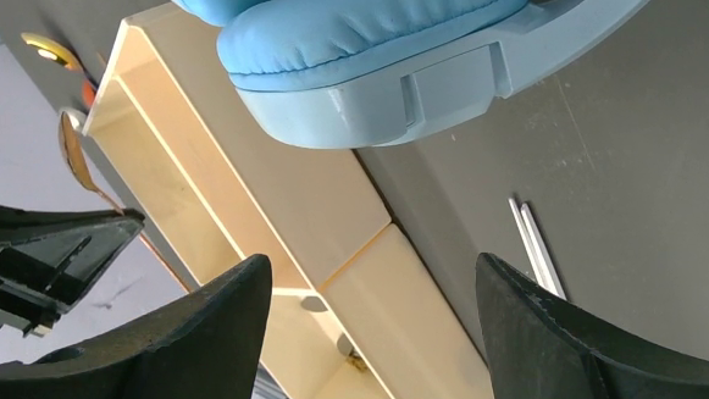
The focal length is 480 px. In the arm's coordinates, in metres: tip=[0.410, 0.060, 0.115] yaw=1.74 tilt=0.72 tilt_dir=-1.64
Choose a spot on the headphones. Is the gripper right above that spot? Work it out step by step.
Headphones: at (386, 55)
Spot straight below the gripper: (524, 128)
Gap right in the image ≈ -0.008 m
Gap up in the image ≈ 0.060 m
Image right, in the arm's axes = (cos(yaw), sin(yaw)) = (cos(1.74), sin(1.74)) = (-0.168, 0.986)
Image up, in the arm's axes = (-sin(yaw), cos(yaw)) = (-0.986, -0.168)
Move = gap right × image right + gap up × image up = -0.008 × (-0.168, 0.986) + 0.060 × (-0.986, -0.168) = (-0.058, -0.018) m
Goal = tip + move = (0.410, 0.060) + (-0.058, -0.018) = (0.352, 0.042) m
Length of the move = √((-0.058)² + (-0.018)²) = 0.061 m
Lined up (within 0.02 m)? 0.061 ≥ 0.02, so no
